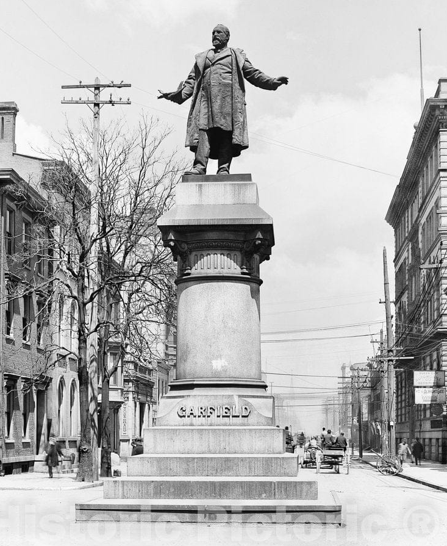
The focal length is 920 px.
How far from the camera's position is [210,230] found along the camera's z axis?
44.3 feet

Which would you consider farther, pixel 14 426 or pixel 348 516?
pixel 14 426

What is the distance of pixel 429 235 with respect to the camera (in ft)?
217

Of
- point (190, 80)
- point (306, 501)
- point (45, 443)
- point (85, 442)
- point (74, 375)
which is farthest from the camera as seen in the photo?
point (74, 375)

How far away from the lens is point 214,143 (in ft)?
47.8

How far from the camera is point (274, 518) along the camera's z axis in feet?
36.7

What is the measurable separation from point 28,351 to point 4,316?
446 centimetres

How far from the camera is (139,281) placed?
32788 millimetres

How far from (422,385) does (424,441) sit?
15.3 metres

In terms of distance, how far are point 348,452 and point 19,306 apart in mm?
16948

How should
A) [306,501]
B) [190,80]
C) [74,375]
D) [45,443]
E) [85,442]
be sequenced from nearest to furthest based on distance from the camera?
1. [306,501]
2. [190,80]
3. [85,442]
4. [45,443]
5. [74,375]

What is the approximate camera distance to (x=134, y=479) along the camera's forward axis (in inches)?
465

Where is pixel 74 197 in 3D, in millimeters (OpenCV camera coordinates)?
(-5197, -2641, 32097)

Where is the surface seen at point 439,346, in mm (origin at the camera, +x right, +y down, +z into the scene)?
(14181, 4792, 60613)

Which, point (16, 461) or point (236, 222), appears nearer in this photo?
point (236, 222)

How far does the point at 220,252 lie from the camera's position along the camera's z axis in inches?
533

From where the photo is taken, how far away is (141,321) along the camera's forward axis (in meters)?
30.1

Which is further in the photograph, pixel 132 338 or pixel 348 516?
pixel 132 338

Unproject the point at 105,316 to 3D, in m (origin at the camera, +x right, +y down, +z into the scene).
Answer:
(-4.48, 1.65, 35.07)

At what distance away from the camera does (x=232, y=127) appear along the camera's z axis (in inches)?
559

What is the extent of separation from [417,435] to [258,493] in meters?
61.8

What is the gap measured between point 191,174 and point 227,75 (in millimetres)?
1661

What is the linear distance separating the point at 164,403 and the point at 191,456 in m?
1.05
